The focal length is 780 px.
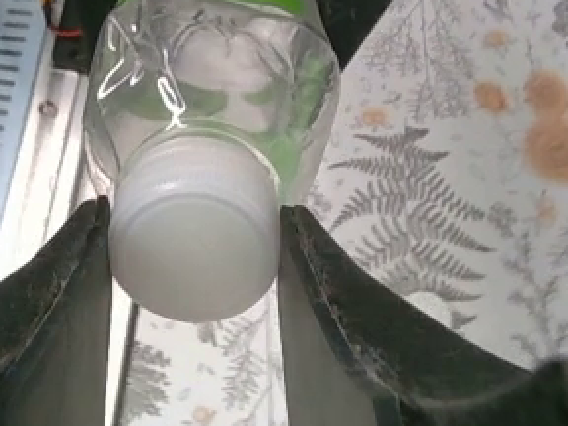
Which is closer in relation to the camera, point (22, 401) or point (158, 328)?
point (22, 401)

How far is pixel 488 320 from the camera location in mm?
484

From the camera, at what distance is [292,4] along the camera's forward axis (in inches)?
7.23

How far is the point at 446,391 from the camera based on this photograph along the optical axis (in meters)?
0.068

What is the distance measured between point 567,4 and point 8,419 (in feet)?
1.847

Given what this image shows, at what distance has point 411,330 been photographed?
0.090 metres

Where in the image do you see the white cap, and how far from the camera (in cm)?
[190,223], 13.7 cm

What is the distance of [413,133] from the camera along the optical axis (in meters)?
0.516

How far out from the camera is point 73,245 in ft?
0.381

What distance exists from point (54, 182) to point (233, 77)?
1.132ft

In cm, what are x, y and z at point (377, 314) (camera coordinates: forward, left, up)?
(9.5, -1.1, -1.2)

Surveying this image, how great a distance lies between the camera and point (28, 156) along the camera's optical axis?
487 mm

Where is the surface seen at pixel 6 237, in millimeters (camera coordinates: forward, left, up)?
(471, 171, -16)

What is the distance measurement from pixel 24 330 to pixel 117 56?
96 millimetres

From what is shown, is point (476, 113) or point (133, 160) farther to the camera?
point (476, 113)

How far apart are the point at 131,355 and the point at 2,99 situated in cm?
18.9

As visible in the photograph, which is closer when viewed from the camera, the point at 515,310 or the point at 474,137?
the point at 515,310

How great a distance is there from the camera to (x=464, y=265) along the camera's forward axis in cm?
49.3
